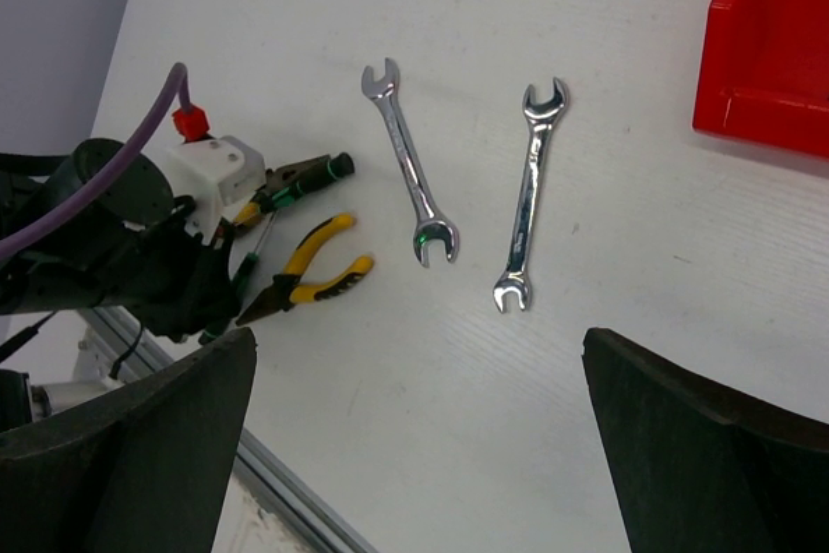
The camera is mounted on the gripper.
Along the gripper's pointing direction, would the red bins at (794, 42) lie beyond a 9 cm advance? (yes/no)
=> Yes
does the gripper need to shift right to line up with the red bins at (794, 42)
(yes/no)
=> Yes
